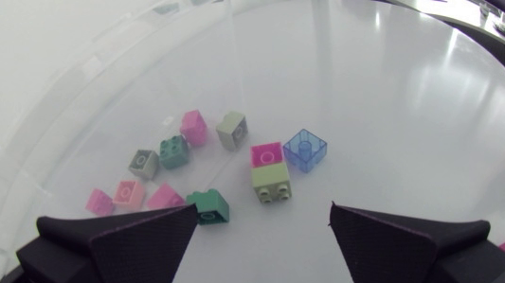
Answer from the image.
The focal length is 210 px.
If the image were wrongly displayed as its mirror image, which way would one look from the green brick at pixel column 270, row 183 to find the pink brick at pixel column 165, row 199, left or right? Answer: Right
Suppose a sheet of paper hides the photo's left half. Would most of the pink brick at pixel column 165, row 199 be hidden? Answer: Yes
